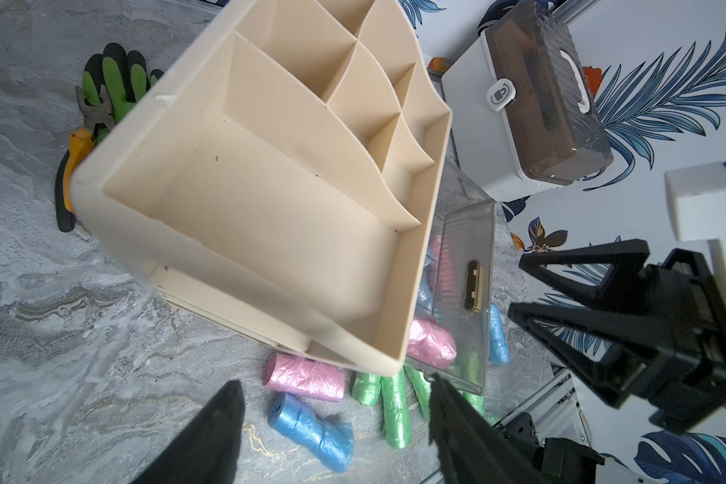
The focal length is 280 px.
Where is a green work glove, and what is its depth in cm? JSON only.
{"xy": [118, 70], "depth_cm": 33.6}
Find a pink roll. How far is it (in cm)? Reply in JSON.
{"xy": [296, 375], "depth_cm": 34.7}
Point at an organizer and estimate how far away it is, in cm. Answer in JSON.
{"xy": [257, 190], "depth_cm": 16.0}
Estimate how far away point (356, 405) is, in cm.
40.3
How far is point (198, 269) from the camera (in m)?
0.095
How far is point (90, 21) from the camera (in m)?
0.352
